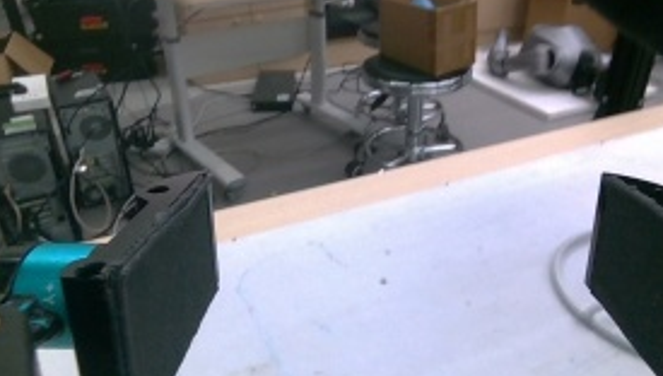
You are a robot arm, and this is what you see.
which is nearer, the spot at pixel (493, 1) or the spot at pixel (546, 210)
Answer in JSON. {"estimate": "spot at pixel (546, 210)"}
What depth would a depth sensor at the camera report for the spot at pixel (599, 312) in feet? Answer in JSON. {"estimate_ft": 1.1}
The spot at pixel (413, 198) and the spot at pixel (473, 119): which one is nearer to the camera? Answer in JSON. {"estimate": "spot at pixel (413, 198)"}
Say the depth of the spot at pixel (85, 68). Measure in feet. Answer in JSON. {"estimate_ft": 8.4}
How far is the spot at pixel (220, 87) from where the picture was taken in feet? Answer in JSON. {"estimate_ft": 8.4}
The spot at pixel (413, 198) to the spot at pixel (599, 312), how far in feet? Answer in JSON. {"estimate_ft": 0.6}
